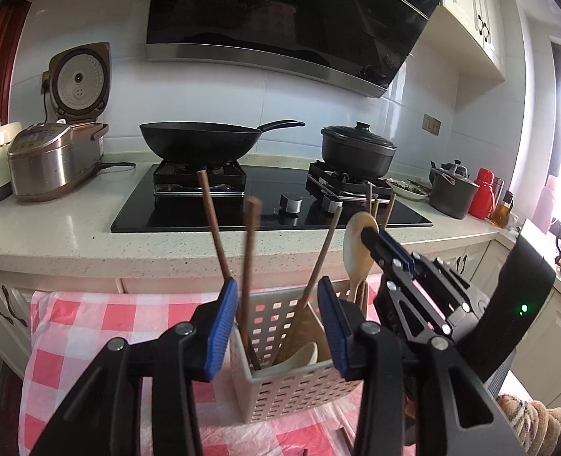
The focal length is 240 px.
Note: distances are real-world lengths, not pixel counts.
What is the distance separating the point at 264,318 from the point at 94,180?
2.081 ft

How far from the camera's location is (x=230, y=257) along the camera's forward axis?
0.337 m

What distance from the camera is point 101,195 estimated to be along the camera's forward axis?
44.0 centimetres

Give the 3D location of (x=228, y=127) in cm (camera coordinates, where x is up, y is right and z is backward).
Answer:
(29.5, -15.1, -64.3)

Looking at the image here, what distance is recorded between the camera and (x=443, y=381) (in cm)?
4.7

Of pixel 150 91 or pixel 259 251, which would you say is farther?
pixel 150 91

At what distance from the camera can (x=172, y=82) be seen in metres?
0.647

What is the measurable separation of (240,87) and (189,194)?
1.623ft

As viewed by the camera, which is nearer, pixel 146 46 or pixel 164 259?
pixel 164 259

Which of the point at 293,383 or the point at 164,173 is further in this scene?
the point at 164,173

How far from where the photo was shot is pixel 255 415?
18.3cm

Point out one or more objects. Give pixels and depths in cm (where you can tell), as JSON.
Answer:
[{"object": "beige perforated utensil basket", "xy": [298, 392], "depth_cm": 17.3}, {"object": "wok", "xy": [202, 141], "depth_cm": 42.5}, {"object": "lidded pot", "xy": [358, 151], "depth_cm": 59.2}, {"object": "black hob", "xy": [271, 203], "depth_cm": 53.1}, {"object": "white spoon", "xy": [302, 355]}]

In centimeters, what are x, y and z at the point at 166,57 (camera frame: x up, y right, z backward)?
(53.5, -35.8, -54.1)

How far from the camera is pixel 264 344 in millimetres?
239

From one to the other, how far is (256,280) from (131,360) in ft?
1.049

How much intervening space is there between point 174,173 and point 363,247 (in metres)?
0.429

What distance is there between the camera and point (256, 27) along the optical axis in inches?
20.53

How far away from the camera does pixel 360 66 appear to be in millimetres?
687
